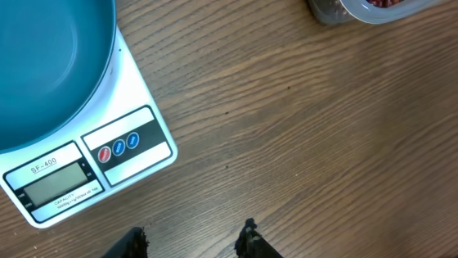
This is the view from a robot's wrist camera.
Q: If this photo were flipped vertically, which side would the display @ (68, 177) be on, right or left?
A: left
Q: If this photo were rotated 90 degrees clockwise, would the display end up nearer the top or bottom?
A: top
